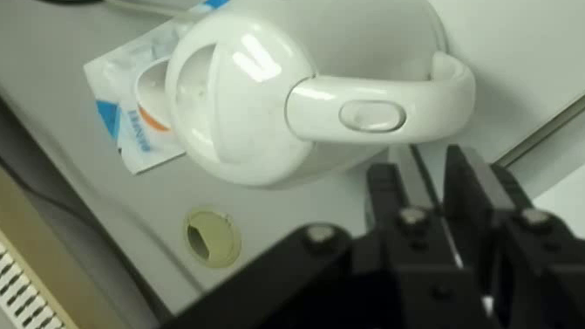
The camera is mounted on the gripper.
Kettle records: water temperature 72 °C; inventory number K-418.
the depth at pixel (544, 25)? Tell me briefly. Close to 20.7 inches.
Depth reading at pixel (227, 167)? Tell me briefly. Around 16.2 inches.
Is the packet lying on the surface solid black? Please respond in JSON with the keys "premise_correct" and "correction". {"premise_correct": false, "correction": "The packet is mainly white, with blue areas and an orange mark."}
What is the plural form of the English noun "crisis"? Crises
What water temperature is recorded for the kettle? 72 °C
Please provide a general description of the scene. A white electric kettle stands on a pale surface, partly overlapping a white and blue packet. A round, yellowish fitting with a dark opening is set into the surface nearby. Dark gripper jaws extend into the view from the lower right.
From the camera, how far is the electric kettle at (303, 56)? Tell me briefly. 14.8 inches from the camera.
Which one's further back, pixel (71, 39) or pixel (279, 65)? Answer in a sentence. The more distant is pixel (71, 39).
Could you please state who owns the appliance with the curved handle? The photo does not show who owns it.
